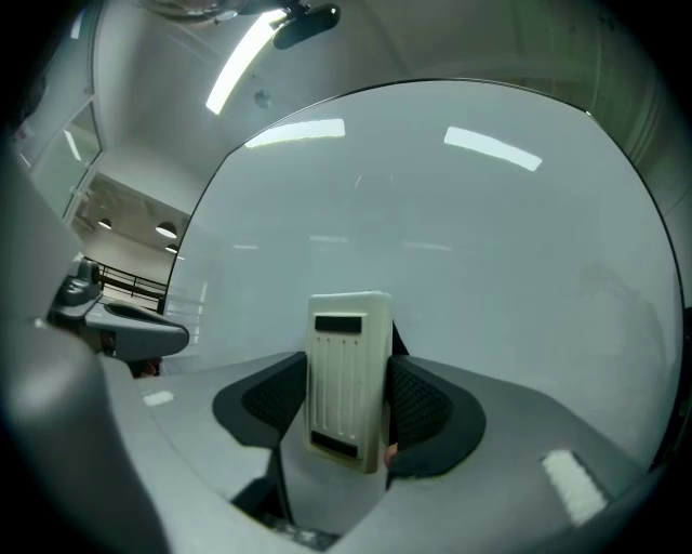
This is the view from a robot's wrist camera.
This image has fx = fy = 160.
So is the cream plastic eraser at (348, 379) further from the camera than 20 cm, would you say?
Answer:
No.
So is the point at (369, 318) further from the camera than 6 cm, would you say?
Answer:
Yes.
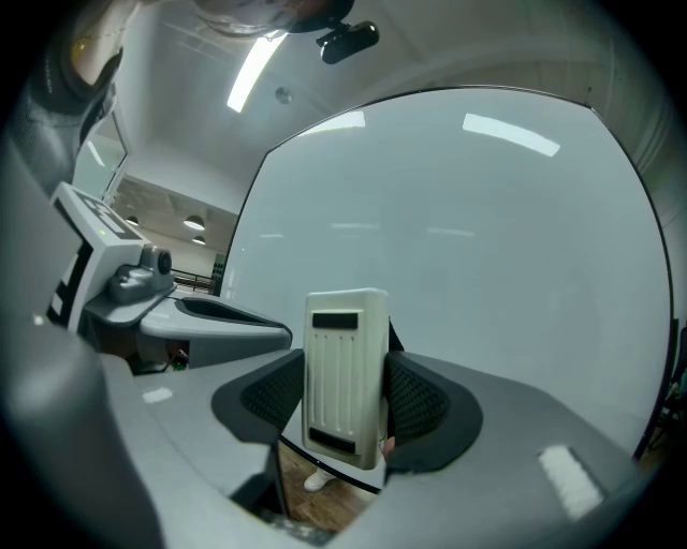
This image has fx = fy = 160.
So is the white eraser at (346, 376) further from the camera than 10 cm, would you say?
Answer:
No.
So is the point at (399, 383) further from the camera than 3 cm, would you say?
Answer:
Yes.
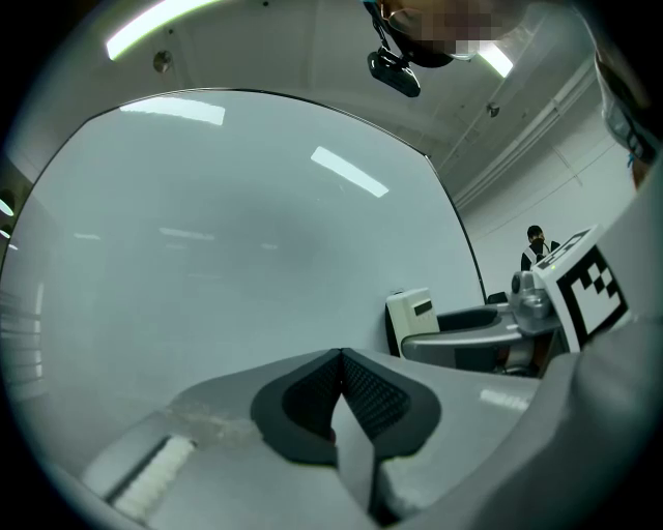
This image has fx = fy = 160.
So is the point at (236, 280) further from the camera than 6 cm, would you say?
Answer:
Yes.
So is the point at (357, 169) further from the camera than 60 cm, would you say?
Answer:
No.
